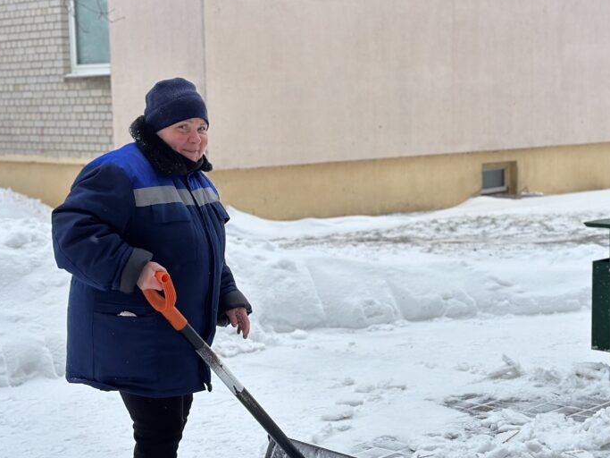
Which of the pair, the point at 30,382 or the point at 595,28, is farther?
the point at 595,28

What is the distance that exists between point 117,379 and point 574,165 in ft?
51.2

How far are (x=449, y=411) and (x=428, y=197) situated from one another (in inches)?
411

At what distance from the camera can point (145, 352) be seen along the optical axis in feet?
11.8

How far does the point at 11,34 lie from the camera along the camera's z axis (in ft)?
48.2

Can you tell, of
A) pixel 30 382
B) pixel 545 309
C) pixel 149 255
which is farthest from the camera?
pixel 545 309

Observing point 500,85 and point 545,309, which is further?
point 500,85

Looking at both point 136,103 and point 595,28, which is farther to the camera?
point 595,28

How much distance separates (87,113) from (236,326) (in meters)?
10.2

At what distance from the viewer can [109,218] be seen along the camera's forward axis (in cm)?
352

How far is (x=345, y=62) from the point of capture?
561 inches

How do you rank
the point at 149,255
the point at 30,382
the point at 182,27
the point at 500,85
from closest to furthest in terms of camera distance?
the point at 149,255 → the point at 30,382 → the point at 182,27 → the point at 500,85

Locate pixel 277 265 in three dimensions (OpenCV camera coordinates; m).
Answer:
(-0.21, 0.27, 8.06)

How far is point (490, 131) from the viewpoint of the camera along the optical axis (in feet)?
53.9

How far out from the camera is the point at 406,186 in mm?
15487

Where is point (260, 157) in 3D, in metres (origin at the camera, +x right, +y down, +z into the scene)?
(-0.56, -0.89, 13.44)

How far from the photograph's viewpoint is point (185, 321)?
3.56 m

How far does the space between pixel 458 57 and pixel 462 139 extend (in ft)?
3.94

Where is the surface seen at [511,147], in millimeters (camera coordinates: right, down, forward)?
(3237, -1282, 16829)

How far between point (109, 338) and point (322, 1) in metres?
10.9

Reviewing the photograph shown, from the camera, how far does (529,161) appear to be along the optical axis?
17.4 m

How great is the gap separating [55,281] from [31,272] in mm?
185

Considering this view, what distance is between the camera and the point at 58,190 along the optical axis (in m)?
14.3
